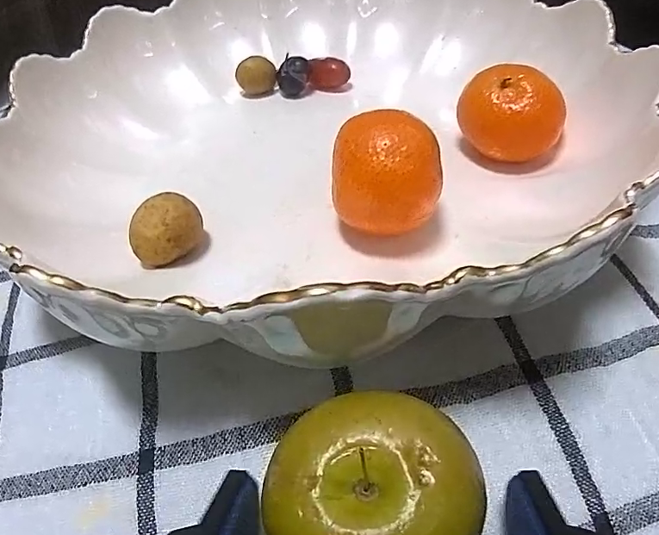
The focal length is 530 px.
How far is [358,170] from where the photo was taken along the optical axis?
165mm

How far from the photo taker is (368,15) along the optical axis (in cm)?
28.8

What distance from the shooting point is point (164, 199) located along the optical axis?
18.1 cm

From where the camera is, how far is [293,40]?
294 millimetres

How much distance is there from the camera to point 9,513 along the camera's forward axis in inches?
5.03

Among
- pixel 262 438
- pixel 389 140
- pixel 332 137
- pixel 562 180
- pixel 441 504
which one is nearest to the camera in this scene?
pixel 441 504

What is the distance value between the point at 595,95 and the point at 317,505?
0.201 metres

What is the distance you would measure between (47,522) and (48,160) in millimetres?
147

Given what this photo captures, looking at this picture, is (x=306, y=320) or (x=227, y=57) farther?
(x=227, y=57)

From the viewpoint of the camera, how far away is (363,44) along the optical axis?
29.1 cm

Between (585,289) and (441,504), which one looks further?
(585,289)

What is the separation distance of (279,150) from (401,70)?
94 mm

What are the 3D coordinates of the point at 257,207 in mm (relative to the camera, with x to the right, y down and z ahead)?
(-29, -25, 212)

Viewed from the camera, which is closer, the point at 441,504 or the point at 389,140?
the point at 441,504

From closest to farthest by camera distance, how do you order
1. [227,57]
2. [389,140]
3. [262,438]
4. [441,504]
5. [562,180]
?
[441,504], [262,438], [389,140], [562,180], [227,57]

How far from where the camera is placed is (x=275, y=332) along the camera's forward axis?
0.337 feet

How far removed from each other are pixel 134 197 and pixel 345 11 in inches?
6.58

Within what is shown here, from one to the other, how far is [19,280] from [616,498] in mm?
159

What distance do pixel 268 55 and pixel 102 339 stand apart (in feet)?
0.718

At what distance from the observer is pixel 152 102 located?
26.2 centimetres

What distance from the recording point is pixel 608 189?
16.1 cm

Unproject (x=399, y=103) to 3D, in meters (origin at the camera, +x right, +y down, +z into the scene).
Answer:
(0.035, -0.086, 0.266)

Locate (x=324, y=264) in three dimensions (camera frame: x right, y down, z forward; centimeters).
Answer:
(-0.2, -0.1, 18.2)
